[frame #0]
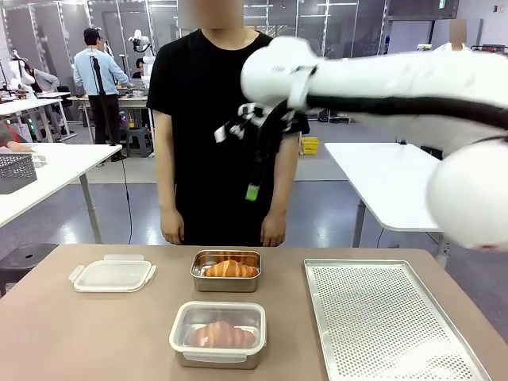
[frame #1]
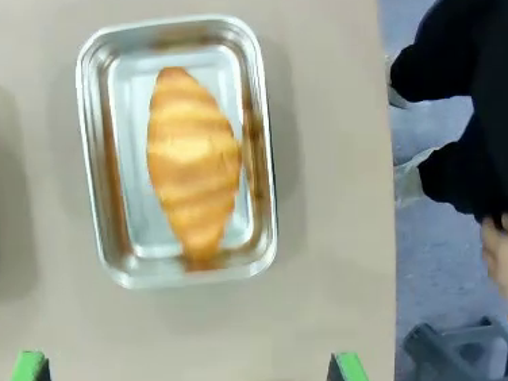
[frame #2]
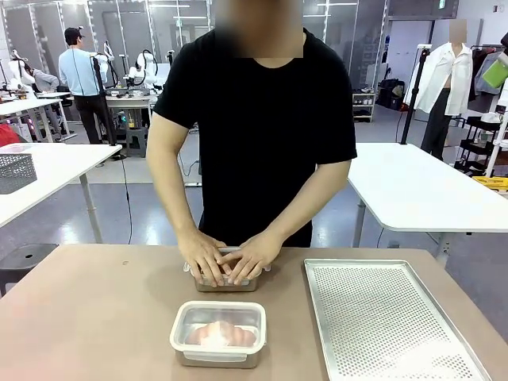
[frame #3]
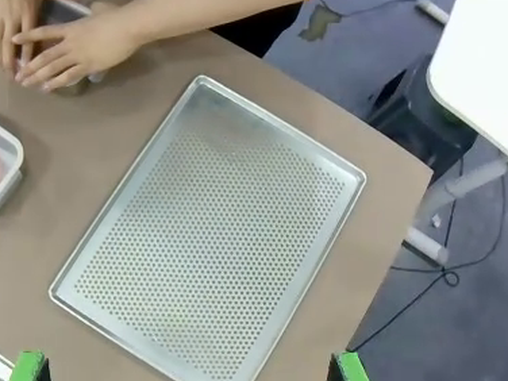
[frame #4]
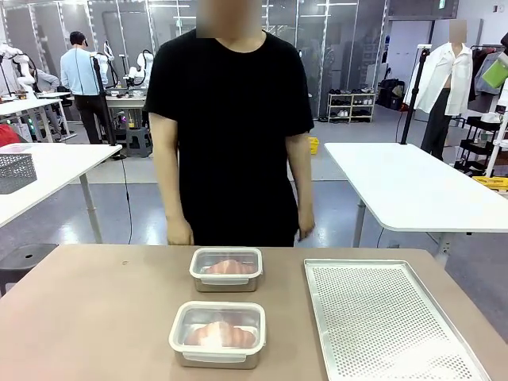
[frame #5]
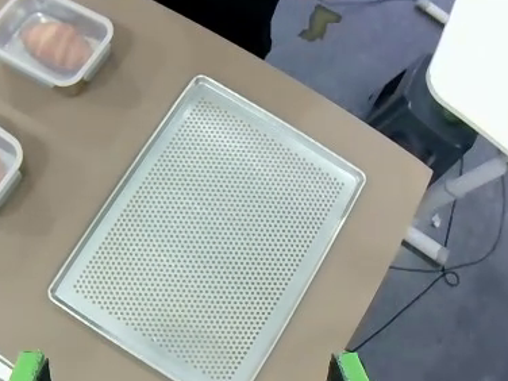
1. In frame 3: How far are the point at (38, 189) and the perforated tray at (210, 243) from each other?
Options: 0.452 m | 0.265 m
0.265 m
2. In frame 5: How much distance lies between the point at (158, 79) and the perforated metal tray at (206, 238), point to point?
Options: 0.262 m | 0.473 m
0.262 m
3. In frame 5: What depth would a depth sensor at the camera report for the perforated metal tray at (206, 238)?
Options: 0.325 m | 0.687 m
0.687 m
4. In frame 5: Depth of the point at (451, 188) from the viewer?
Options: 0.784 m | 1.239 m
1.239 m
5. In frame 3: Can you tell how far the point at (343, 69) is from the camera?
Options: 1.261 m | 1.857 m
1.857 m
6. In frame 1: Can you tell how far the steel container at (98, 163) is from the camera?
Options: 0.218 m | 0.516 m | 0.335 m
0.335 m
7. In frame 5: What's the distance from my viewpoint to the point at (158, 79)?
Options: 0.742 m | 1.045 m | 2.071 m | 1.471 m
0.742 m
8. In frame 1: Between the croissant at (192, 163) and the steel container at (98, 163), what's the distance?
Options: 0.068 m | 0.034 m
0.068 m
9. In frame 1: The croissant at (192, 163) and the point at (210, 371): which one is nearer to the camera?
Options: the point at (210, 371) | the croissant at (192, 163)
the croissant at (192, 163)
